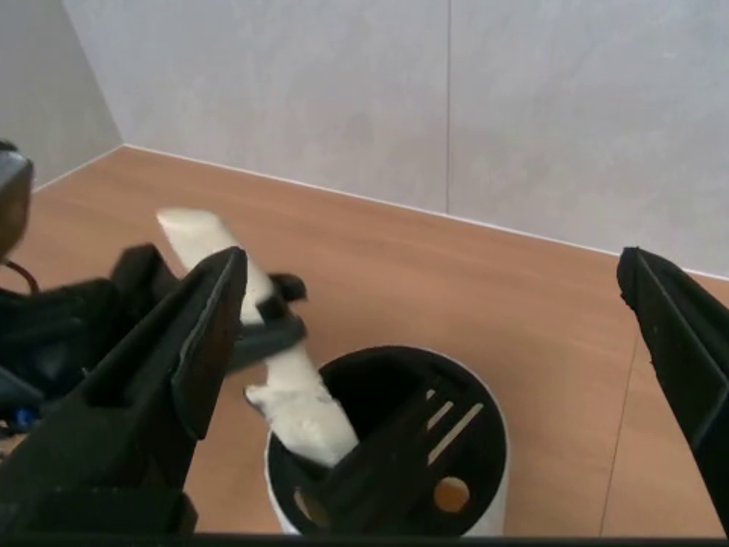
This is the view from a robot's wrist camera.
The surface at column 360, row 245 sits 0.762 m from the camera.
From the camera's viewpoint, the farther of the surface at column 497, row 430 and the surface at column 529, row 193 is the surface at column 529, row 193.
Seen from the camera, of the surface at column 541, row 442 and the surface at column 316, row 143 the further one is the surface at column 316, row 143.
Of the surface at column 445, row 76 and the surface at column 407, row 155, the one farther from the camera is the surface at column 407, row 155.
The Euclidean distance from the surface at column 529, row 193 to the surface at column 407, row 155 measures 0.185 m.
